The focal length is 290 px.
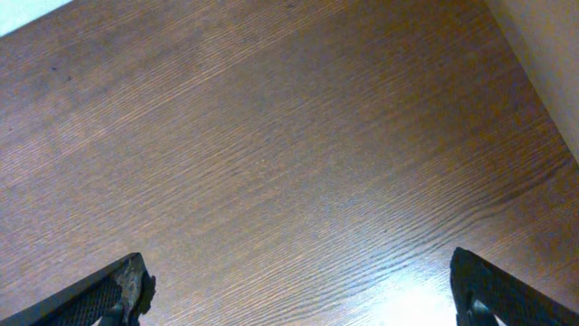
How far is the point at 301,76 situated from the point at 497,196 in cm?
24.3

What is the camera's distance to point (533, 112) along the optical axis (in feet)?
1.024

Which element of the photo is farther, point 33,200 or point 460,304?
point 33,200

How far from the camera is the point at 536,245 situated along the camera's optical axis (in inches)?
11.96

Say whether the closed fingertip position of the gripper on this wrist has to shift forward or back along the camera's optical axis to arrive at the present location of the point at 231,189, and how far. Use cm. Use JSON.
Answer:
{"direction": "forward", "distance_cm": 21.4}

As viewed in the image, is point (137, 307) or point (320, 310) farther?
point (320, 310)

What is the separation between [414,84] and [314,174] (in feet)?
0.478

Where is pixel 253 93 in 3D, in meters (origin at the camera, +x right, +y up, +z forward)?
(-0.035, 0.073, 0.315)

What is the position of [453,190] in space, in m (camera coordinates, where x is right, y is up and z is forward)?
(0.176, -0.030, 0.308)

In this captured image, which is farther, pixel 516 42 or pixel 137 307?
pixel 516 42

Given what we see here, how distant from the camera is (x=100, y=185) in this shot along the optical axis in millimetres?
309

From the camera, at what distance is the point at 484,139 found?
31.1cm

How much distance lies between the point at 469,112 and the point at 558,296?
209 mm

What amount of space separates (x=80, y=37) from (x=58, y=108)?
8.1 centimetres

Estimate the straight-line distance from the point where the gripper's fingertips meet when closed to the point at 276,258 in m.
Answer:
0.220

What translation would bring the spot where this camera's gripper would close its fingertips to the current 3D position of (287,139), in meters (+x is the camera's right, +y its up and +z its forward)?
(0.001, 0.058, 0.217)

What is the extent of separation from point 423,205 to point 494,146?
99 mm

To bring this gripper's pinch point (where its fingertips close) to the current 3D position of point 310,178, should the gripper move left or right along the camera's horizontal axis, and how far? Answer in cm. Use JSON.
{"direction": "right", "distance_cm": 2.5}

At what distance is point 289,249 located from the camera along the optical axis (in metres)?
0.305

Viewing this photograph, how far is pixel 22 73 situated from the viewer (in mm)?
316

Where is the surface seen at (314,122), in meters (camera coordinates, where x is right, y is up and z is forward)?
(0.029, 0.042, 0.313)

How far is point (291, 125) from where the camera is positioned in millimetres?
313

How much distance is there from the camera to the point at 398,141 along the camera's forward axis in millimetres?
312

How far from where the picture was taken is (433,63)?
12.47 inches

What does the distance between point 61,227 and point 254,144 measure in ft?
0.727
